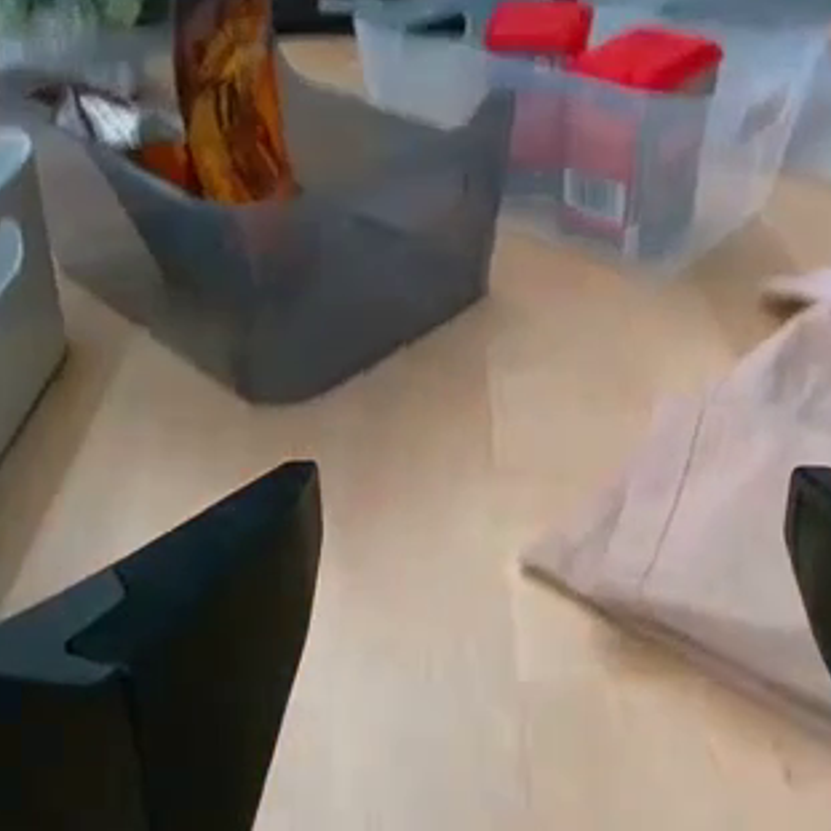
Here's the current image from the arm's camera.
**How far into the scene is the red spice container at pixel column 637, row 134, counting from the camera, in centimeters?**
Approximately 35 cm.

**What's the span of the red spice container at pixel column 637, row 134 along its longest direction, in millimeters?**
Approximately 97 mm.

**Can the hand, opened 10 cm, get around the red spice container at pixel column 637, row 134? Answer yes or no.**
Yes.

